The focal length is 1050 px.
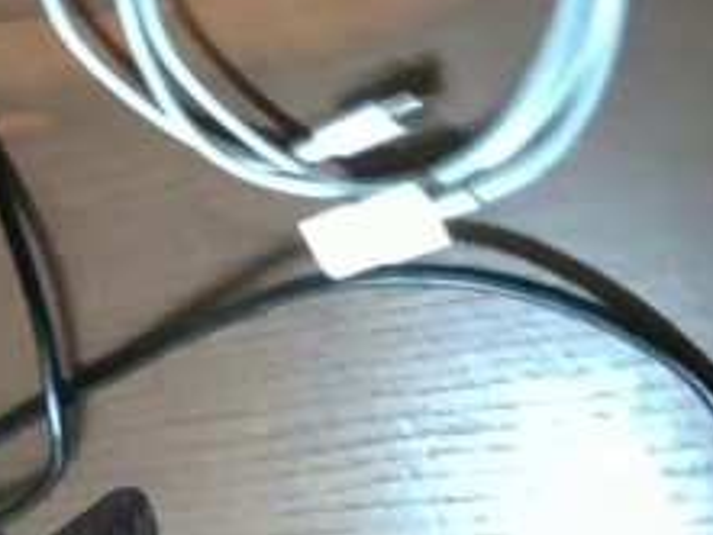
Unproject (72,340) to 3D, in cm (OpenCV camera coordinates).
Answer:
(-6.7, 1.7, 25.9)

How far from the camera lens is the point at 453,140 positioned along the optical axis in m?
0.211

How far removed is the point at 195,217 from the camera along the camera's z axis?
237 mm

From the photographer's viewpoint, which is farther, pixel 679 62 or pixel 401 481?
pixel 401 481

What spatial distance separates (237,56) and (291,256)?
0.044m

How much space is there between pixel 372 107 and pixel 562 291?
0.054 m

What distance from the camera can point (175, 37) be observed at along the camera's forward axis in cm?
22.5

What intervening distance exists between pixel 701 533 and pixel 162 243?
0.439 ft

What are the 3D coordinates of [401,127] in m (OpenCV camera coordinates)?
(0.010, -0.029, 0.213)

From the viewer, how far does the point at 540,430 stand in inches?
8.82

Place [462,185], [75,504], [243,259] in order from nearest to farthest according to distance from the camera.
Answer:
[462,185] → [243,259] → [75,504]

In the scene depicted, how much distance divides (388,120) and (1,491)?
148 mm

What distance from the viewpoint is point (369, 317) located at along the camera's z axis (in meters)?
0.230

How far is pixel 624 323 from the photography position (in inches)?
8.27

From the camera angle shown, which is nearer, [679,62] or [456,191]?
[679,62]

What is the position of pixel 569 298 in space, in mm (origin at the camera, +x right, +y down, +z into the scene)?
(44, 6, 212)

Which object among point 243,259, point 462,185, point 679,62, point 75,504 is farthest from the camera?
point 75,504

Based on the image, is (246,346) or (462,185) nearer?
(462,185)

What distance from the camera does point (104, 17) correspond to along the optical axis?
229 millimetres

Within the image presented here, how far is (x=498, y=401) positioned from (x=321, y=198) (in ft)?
0.190

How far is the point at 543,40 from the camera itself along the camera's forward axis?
0.648ft

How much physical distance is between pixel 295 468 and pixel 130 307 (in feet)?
0.176

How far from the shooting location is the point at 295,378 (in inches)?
9.51
